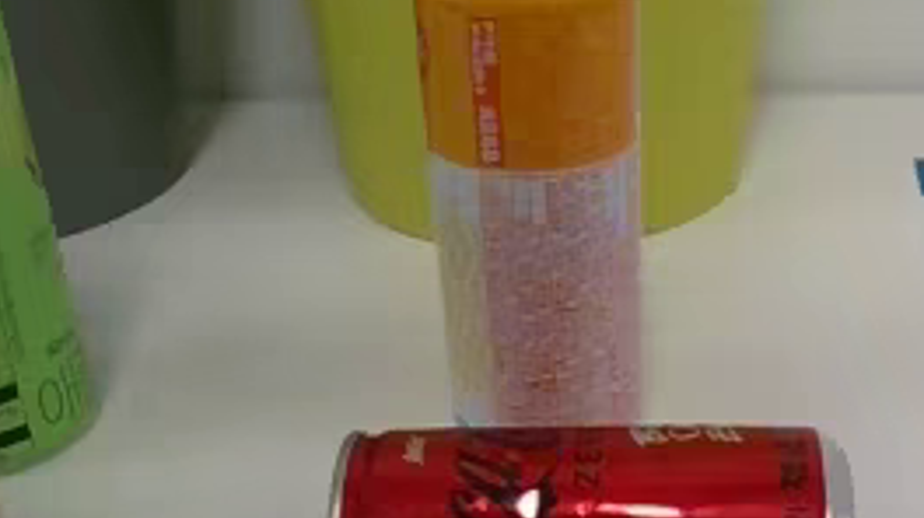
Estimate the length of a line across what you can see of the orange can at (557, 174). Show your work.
True span ≈ 4.9 cm
Opposite edges: (433, 178), (640, 172)
Span in the image = √((640 - 433)² + (178 - 172)²) = 207 px
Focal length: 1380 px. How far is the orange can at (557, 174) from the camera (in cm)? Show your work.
Distance = focal length × true span / span in the image = 1380 × 4.9 / 207 = 32.7 cm
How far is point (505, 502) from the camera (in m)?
0.273
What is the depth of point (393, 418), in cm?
39.8
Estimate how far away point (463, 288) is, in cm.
34.1
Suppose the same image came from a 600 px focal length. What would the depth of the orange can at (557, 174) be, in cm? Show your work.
Distance = focal length × true span / span in the image = 600 × 4.9 / 207 = 14.2 cm
